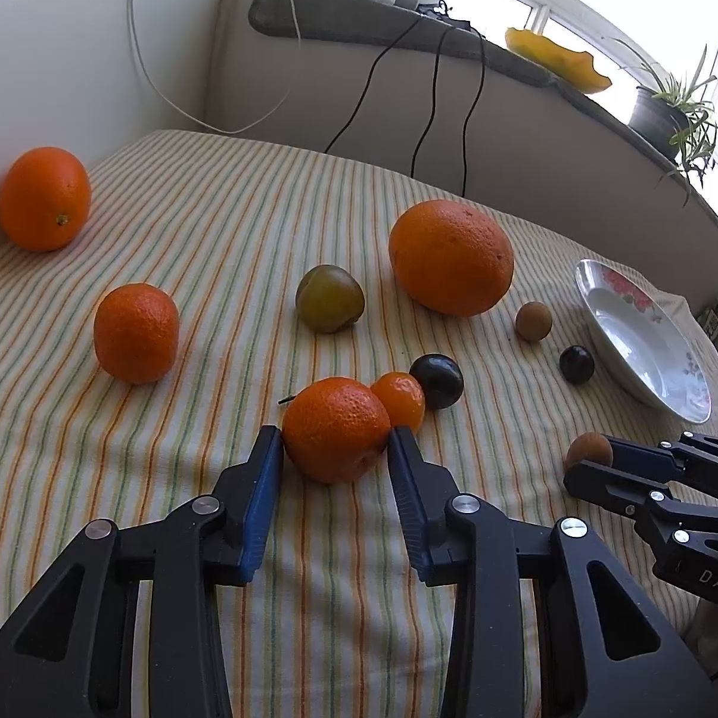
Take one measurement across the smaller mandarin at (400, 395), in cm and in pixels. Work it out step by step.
True size ≈ 2.5 cm
Edge pixels: (387, 373), (419, 428)
Apparent size = √((419 − 387)² + (428 − 373)²) = 64 px
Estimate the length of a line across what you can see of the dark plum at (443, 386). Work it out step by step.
True size ≈ 2.5 cm
Edge pixels: (426, 354), (453, 404)
Apparent size = √((453 − 426)² + (404 − 354)²) = 57 px
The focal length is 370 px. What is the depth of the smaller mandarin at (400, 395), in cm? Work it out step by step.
Depth = focal length × true size / apparent size = 370 × 2.5 / 64 = 14.5 cm
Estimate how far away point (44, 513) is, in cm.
8.3
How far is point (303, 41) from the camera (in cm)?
35.1
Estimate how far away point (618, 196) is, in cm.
44.7
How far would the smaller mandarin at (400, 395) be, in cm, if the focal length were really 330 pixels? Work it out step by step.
Depth = focal length × true size / apparent size = 330 × 2.5 / 64 = 12.9 cm
